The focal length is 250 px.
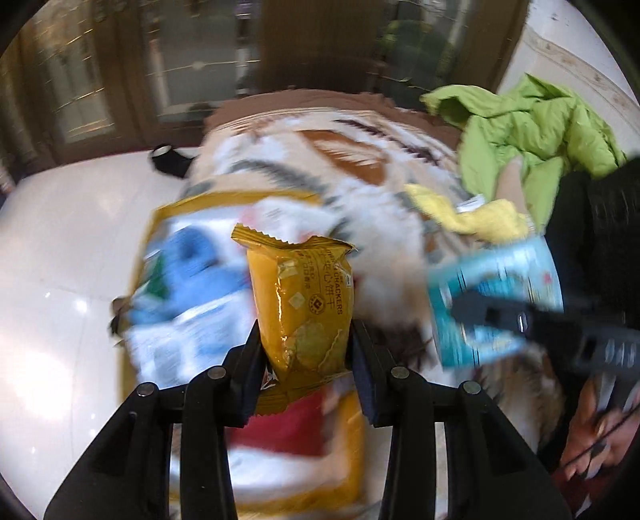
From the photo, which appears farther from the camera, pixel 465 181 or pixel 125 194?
pixel 125 194

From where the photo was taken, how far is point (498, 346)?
0.311 feet

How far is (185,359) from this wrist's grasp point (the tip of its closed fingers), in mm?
106

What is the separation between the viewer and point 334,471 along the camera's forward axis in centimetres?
15.1

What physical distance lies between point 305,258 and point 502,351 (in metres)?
0.11

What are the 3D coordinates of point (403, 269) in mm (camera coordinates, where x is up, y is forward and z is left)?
(-8, 268, -108)

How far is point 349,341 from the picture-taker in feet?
0.34

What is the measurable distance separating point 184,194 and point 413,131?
441 millimetres

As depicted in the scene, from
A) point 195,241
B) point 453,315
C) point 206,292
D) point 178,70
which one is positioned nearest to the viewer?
point 453,315

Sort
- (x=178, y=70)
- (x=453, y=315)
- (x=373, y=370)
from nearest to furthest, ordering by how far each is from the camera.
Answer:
(x=373, y=370) < (x=453, y=315) < (x=178, y=70)

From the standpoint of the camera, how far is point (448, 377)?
0.670 ft

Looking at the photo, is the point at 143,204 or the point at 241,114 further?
the point at 143,204

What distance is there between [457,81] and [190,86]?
1118 mm

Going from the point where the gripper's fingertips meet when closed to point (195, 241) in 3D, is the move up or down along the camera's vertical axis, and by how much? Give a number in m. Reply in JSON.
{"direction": "up", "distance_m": 0.056}

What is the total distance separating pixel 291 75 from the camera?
73.4 cm

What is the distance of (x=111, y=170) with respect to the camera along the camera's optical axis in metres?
0.89

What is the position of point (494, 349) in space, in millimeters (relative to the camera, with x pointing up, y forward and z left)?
(-45, 95, -96)

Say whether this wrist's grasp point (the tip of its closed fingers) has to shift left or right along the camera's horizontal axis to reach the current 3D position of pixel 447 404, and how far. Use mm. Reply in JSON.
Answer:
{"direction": "right", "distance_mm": 46}

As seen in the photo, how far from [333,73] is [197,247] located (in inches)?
34.75

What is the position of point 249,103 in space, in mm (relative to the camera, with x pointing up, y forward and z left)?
(325, 421, 120)

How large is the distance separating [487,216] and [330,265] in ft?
1.04

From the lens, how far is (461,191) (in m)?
0.38

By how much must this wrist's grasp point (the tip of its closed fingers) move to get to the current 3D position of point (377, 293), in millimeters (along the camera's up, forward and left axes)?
(2, 125, -74)

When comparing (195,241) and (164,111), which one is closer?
(195,241)

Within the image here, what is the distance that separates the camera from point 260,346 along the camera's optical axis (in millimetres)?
95

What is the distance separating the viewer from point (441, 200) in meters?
0.31

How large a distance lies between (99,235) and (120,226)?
0.11 metres
